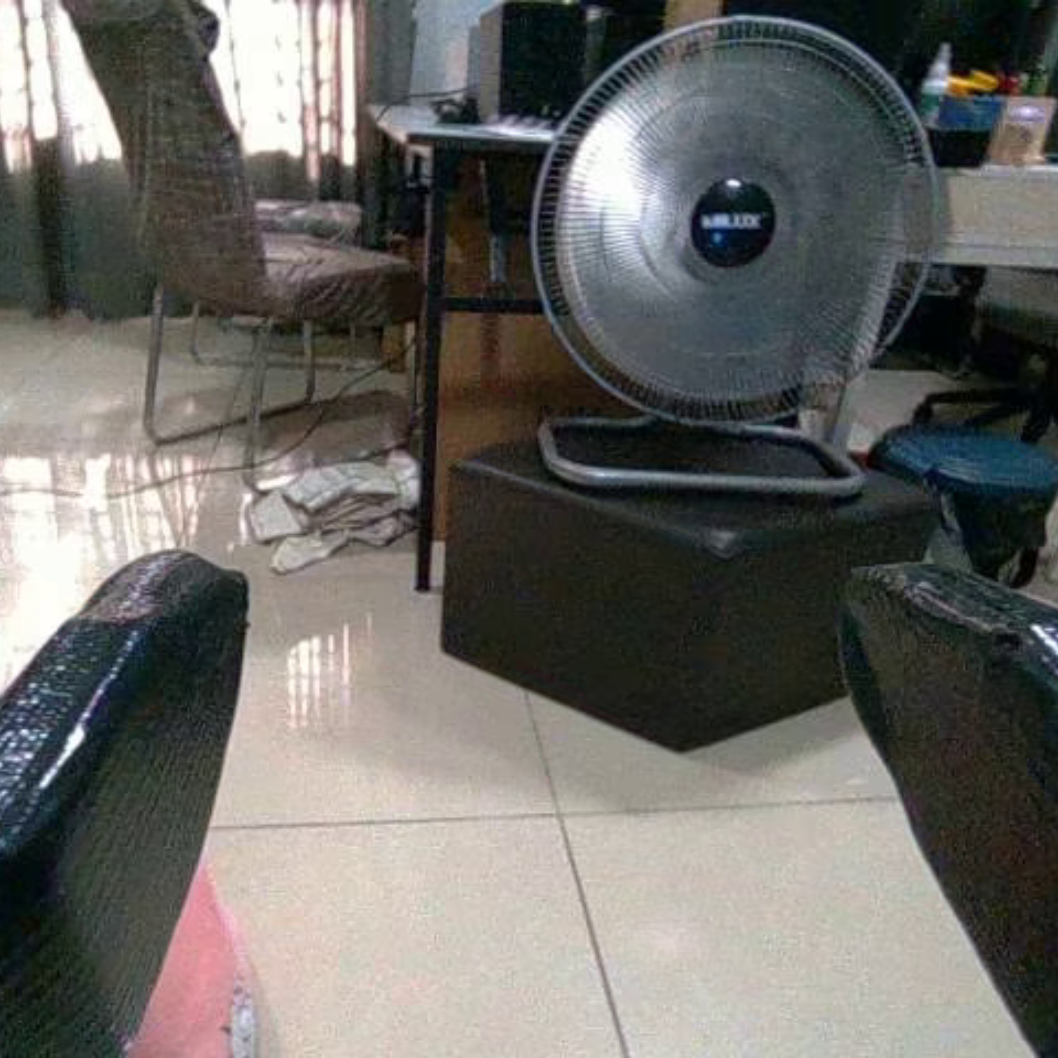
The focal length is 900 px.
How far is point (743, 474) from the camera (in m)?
1.060
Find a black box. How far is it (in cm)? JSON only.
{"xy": [677, 587], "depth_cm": 99.1}
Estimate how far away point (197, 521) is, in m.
1.518
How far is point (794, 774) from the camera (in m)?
1.060
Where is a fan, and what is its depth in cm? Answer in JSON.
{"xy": [732, 232], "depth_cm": 95.4}
